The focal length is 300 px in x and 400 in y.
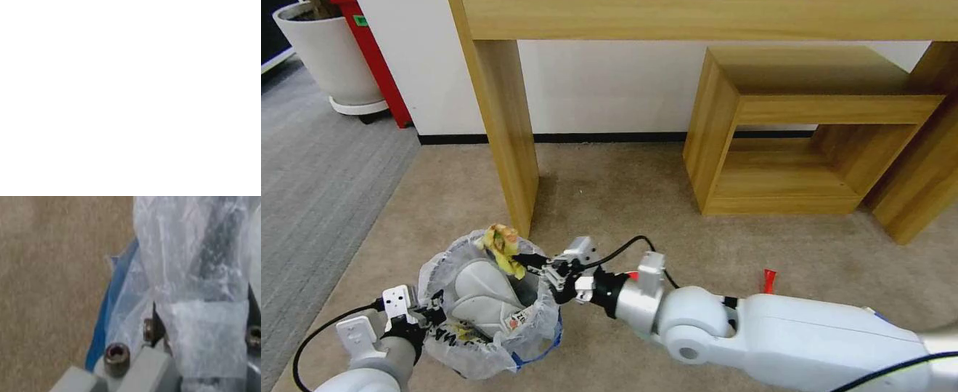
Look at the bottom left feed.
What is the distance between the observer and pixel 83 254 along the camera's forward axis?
18.33 inches

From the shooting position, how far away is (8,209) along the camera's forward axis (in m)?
0.491

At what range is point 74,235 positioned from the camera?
477mm

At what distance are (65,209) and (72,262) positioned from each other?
7.9 cm

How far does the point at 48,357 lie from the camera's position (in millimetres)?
406

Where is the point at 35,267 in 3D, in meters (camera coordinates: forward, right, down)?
(0.455, -0.135, -0.030)

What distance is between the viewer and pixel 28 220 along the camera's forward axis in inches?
19.06

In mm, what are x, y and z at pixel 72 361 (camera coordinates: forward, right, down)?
(406, -73, 65)

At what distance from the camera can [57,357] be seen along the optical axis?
407mm

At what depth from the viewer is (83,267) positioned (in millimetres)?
458

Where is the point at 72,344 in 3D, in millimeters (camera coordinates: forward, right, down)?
(414, -74, 50)

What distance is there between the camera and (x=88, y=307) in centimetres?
43.5

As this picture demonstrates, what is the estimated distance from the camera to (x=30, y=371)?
399mm
